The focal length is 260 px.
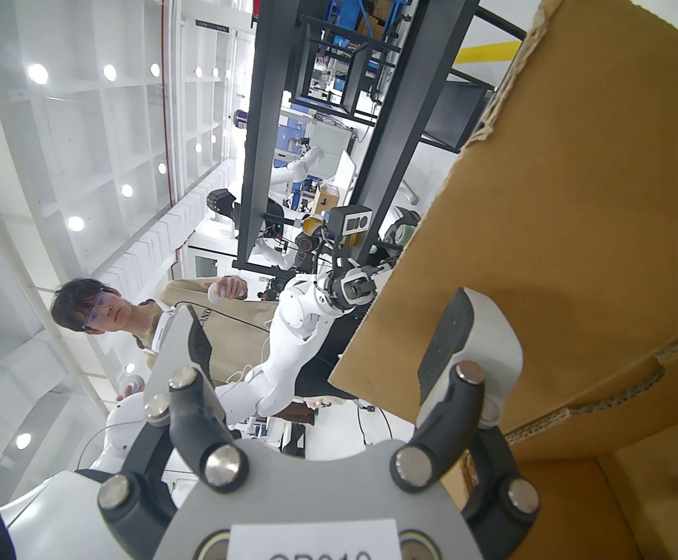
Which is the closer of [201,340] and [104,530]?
[201,340]

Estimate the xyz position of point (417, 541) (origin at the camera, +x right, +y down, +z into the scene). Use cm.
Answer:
(1.6, 5.4, 4.8)

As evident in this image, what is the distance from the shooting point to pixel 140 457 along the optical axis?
0.215ft

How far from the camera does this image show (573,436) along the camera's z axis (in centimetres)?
16.0

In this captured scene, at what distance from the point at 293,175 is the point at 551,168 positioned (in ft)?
4.90

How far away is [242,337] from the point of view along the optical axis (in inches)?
35.04

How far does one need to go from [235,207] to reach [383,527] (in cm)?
163.8

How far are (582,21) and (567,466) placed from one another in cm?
29.3

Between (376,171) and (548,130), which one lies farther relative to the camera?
(376,171)

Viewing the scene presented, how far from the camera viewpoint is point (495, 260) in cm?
11.3

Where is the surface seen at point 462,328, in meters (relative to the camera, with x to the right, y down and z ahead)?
(0.041, 0.019, 0.083)

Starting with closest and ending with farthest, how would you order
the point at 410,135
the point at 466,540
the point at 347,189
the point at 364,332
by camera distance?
the point at 466,540, the point at 364,332, the point at 410,135, the point at 347,189

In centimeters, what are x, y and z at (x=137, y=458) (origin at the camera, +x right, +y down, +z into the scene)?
(-5.4, 5.1, 6.5)

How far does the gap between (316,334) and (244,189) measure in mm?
391

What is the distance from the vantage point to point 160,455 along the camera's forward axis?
0.227 ft

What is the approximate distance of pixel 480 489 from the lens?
6.8cm

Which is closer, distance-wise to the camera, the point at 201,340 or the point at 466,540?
the point at 466,540

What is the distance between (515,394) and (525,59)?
0.551ft

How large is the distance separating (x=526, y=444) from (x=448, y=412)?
168 mm

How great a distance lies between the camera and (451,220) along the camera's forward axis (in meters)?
0.11

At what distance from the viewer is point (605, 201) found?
0.08 meters

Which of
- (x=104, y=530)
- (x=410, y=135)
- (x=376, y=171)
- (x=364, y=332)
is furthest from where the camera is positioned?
(x=376, y=171)

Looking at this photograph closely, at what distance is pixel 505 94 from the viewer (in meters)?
0.09
